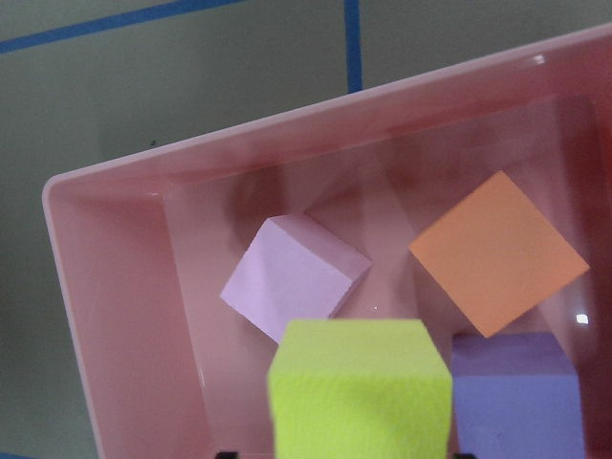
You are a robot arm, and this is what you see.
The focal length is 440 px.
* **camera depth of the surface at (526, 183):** 0.270 m
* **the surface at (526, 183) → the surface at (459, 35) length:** 0.101 m
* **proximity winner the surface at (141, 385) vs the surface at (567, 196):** the surface at (567, 196)
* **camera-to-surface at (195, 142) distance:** 0.231 m
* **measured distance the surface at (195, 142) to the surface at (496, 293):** 0.174 m
